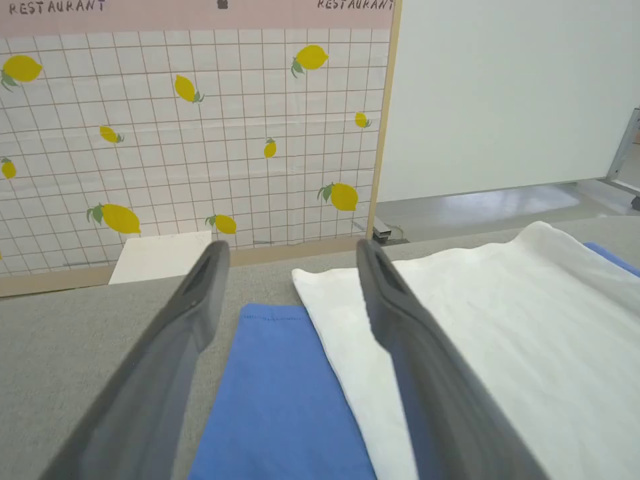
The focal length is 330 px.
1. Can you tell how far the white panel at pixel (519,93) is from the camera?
It's about 113.1 cm away.
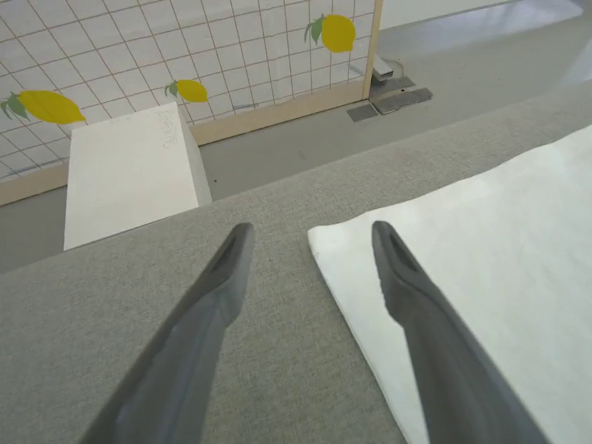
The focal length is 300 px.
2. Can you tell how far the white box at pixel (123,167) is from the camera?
It's about 57.0 cm away.
